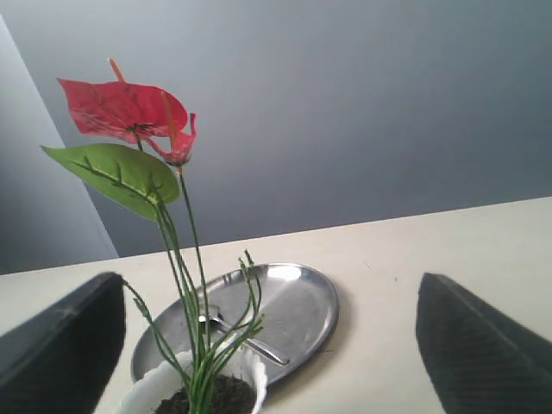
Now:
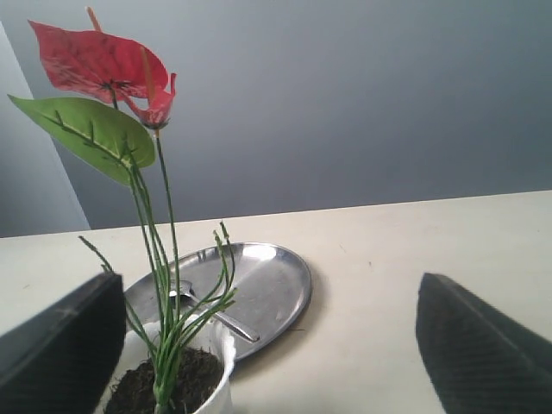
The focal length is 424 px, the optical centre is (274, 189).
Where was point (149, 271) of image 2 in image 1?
[177, 297]
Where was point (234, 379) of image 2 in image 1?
[266, 404]
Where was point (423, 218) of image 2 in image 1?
[446, 230]
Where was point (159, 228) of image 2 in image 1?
[185, 252]
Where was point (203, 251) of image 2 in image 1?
[229, 274]
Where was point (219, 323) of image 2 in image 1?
[249, 350]
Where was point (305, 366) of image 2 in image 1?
[336, 387]
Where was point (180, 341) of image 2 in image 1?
[212, 369]
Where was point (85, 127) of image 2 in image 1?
[113, 169]
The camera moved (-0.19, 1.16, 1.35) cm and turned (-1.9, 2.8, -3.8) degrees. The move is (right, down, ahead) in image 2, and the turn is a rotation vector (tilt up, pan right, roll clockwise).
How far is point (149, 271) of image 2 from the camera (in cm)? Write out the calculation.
Same point in image 1: (177, 297)
Lens distortion: small
Without the rotation = (177, 297) rotated by (1.9, -2.8, 3.8) degrees = (149, 276)
Disparity in y = 276 - 271 = 5 px, too small to triangulate
Estimated depth ~ 64.5 cm
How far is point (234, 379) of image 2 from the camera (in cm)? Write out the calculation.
Same point in image 1: (266, 404)
Lens distortion: small
Without the rotation = (266, 404) rotated by (1.9, -2.8, 3.8) degrees = (232, 386)
Disparity in y = 386 - 379 = 7 px, too small to triangulate
Estimated depth ~ 39.8 cm
